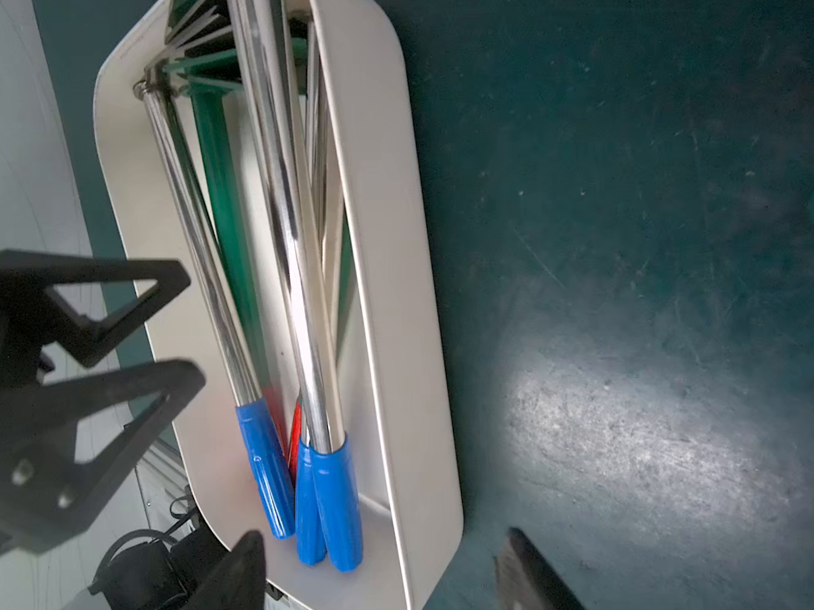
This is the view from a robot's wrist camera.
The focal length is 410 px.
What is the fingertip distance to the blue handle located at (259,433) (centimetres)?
The blue handle located at (259,433) is 25.4 centimetres away.
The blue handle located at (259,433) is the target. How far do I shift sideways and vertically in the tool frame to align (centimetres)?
The in-plane displacement from the gripper axis to the blue handle located at (259,433) amounts to 9.4 centimetres left and 13.3 centimetres down.
